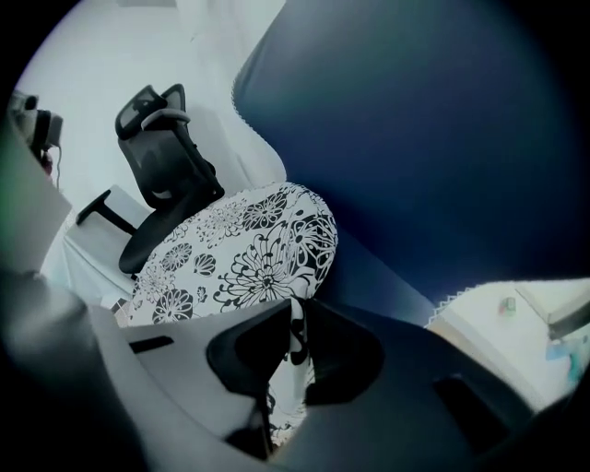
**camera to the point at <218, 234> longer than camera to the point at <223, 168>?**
Nope

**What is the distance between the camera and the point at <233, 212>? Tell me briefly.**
10.4 in, roughly.

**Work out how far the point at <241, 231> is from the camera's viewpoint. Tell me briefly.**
About 8.8 in from the camera.

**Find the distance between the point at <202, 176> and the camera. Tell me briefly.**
About 21.7 in from the camera.

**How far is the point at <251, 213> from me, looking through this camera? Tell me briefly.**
Somewhere near 9.6 in.

